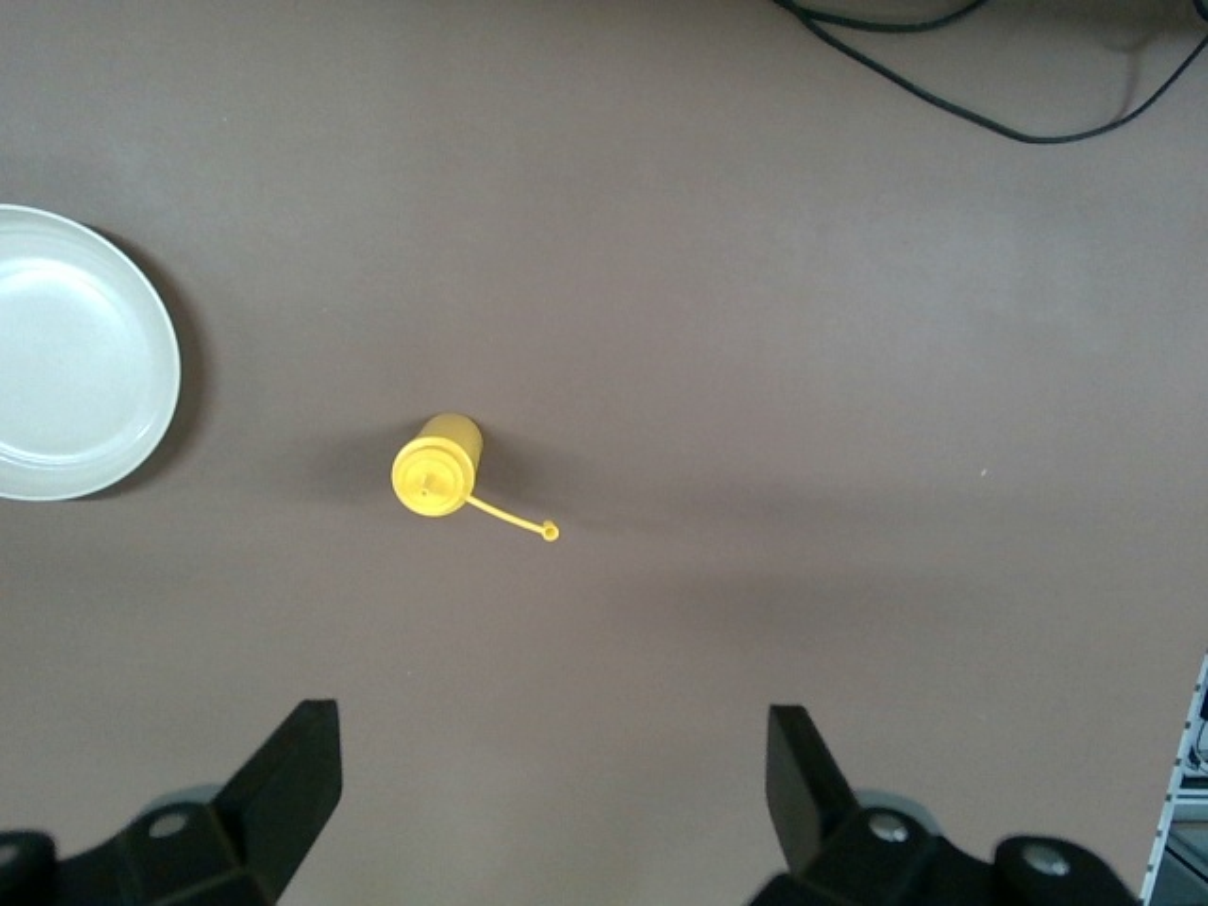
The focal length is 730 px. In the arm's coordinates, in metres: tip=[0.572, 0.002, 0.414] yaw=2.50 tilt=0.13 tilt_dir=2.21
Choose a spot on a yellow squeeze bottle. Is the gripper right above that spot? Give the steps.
Yellow squeeze bottle: pixel (435, 472)
Going straight down, the gripper lands at: (525, 454)
Offset right in the image ≈ -0.055 m
Offset up in the image ≈ 0.013 m (measured parallel to the ground, though from here the point appears below the landing spot)
Image right, in the arm's axes = (cos(yaw), sin(yaw)) = (cos(2.50), sin(2.50)) = (-0.801, 0.598)
Image up, in the arm's axes = (-sin(yaw), cos(yaw)) = (-0.598, -0.801)
Move = offset right × image right + offset up × image up = -0.055 × (-0.801, 0.598) + 0.013 × (-0.598, -0.801) = (0.036, -0.043) m
Target = tip + move = (0.572, 0.002) + (0.036, -0.043) = (0.608, -0.041) m
Distance to move = √(0.036² + (-0.043)²) = 0.056 m
Lined up (within 0.02 m)? 0.056 ≥ 0.02, so no
